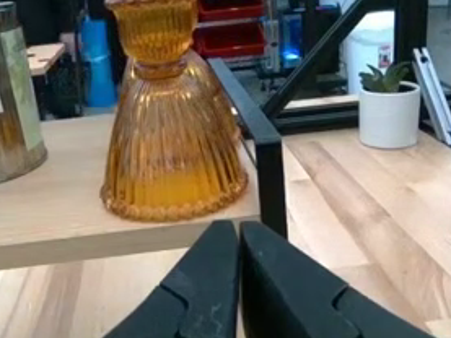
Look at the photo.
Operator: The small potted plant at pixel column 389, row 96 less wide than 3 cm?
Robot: nope
